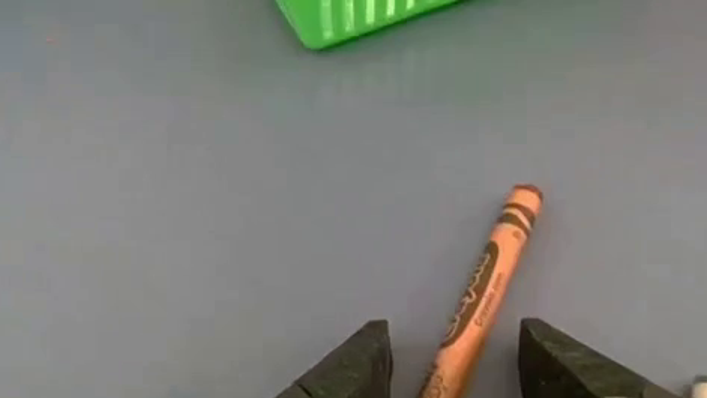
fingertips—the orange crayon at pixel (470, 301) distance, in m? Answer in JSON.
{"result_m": 0.012}
